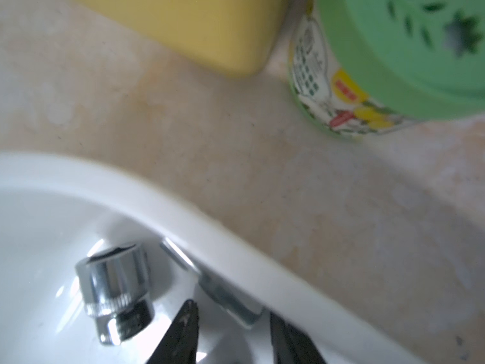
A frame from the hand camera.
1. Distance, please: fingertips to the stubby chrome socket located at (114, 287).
48 mm
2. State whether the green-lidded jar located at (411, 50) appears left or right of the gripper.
Right
